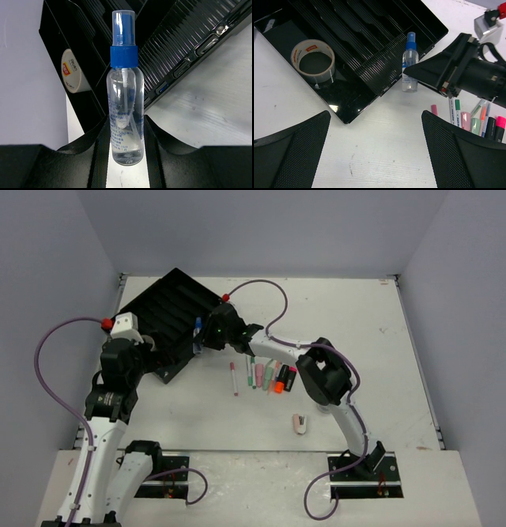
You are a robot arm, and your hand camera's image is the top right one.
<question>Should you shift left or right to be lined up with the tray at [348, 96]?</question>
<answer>left</answer>
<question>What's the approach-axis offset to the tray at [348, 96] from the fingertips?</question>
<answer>155 mm</answer>
